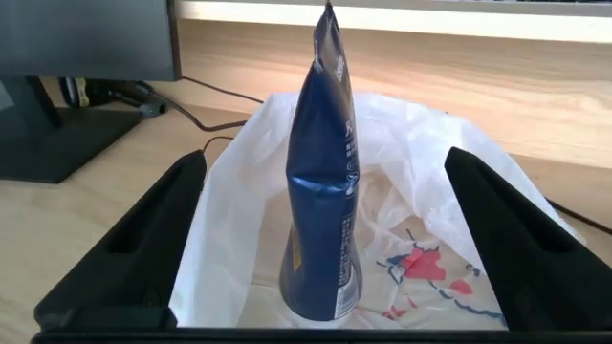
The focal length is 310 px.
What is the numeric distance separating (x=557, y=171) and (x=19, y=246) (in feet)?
1.92

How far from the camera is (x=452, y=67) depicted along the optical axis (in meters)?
0.38

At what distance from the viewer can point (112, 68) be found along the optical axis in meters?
0.34

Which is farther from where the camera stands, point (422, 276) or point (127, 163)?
point (127, 163)

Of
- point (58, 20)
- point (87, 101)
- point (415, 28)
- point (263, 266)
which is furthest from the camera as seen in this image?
point (87, 101)

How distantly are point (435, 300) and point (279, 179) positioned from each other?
148 mm

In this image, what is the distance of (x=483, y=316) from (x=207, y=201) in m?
0.21

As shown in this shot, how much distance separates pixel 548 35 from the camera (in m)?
0.25

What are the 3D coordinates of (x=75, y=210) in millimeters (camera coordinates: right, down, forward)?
(-239, 41, 323)

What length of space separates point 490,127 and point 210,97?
415 millimetres

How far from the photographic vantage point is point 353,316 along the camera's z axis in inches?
8.68

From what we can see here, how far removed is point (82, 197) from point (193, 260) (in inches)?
10.31

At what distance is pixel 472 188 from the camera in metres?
0.10

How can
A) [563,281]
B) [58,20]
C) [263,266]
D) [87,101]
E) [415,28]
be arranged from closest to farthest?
[563,281]
[263,266]
[415,28]
[58,20]
[87,101]

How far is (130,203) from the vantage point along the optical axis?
0.33m

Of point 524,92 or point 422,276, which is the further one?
point 524,92

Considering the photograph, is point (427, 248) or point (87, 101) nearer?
point (427, 248)

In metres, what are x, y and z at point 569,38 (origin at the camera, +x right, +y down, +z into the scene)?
(0.213, -0.106, 0.248)

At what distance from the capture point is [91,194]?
1.131 feet

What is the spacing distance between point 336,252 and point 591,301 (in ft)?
0.31

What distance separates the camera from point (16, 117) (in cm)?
48.8

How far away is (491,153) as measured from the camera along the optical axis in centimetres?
24.3

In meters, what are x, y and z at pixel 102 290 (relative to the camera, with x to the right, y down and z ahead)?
(-0.041, 0.025, 0.063)
